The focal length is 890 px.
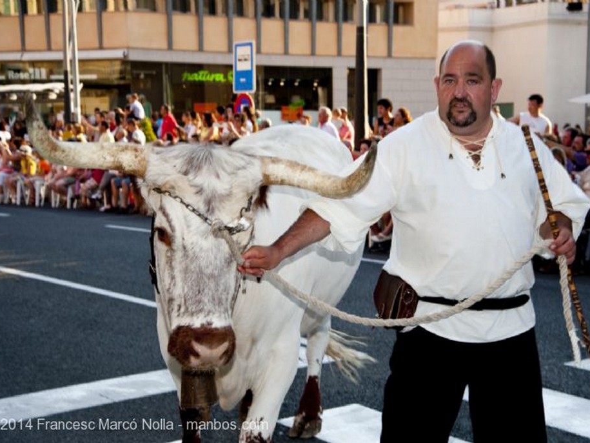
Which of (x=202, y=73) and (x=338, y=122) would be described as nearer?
(x=338, y=122)

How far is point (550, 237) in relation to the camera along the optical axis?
151 inches

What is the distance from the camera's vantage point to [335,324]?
7783 millimetres

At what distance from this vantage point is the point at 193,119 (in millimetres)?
20859

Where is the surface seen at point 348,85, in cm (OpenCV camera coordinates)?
(277, -703, 4589)

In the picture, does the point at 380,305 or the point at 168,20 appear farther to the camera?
the point at 168,20

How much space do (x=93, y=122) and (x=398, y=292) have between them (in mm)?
26328

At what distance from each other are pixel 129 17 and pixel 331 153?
36449 mm

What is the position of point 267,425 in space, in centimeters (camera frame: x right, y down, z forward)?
(-13, 101, 438)

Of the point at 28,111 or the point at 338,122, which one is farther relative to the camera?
the point at 338,122

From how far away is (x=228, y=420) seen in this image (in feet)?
18.3

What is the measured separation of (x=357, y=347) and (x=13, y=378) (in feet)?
8.62

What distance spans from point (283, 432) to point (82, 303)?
4165 millimetres

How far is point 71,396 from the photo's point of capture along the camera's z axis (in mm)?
5959

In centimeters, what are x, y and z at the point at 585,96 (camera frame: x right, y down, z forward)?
(731, -314, 2222)

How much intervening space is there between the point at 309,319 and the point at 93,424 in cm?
148

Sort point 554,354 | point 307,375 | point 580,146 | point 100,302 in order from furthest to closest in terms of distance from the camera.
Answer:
1. point 580,146
2. point 100,302
3. point 554,354
4. point 307,375

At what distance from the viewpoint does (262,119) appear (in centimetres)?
1869

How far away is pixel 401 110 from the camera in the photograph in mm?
14068

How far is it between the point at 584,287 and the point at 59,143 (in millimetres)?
7233

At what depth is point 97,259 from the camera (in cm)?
1170

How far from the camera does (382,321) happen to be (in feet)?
12.1

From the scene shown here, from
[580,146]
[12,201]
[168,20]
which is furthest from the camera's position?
[168,20]
